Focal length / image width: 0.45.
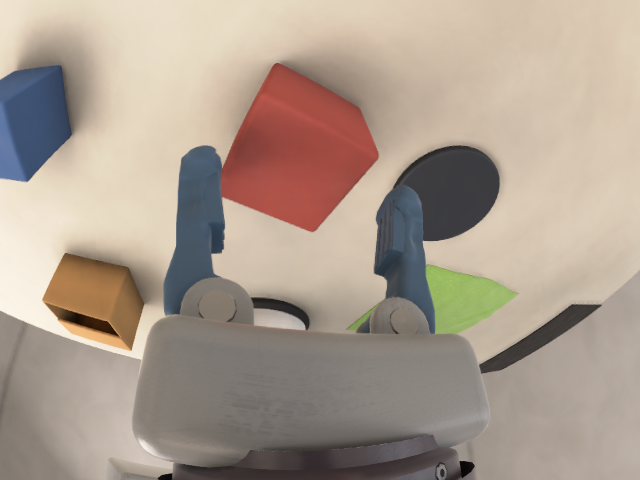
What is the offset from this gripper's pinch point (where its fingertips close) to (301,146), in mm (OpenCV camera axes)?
(-1, -16, -3)

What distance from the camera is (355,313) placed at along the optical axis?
1.187 feet

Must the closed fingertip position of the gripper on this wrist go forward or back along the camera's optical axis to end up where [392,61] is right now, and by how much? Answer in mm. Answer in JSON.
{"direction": "forward", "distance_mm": 19}

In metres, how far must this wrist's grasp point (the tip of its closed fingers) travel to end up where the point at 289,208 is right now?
0.026

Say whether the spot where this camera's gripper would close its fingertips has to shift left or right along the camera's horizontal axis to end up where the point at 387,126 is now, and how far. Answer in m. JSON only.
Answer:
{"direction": "right", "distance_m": 0.051}

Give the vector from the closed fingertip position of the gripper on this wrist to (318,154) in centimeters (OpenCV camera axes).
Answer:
(0.6, -1.3, 0.0)

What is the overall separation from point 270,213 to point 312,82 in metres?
0.077

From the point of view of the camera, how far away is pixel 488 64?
135 mm

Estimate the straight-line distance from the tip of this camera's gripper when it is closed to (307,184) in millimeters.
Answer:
13

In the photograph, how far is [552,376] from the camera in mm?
1430

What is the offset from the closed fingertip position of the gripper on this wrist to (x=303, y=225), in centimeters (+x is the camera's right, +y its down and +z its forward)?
(-0.2, 1.6, 3.3)

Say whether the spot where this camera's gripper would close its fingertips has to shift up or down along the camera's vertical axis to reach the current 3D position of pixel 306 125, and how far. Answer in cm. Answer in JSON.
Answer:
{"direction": "up", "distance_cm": 2.3}

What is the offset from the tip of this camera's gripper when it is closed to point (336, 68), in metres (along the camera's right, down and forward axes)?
(0.016, -0.074, 0.023)

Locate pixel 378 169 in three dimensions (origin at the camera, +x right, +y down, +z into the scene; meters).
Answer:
(0.042, -0.051, 0.198)

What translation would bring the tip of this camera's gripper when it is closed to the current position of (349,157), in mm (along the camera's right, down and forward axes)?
(20, -12, 2)

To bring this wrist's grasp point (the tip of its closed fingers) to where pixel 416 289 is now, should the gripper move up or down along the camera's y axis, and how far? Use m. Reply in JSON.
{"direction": "down", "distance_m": 0.040}

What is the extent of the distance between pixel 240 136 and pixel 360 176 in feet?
0.189

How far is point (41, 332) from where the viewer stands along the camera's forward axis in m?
1.526

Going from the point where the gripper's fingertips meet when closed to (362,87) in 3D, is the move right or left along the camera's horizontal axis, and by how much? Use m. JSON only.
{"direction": "right", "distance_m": 0.032}

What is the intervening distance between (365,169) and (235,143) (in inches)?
2.36
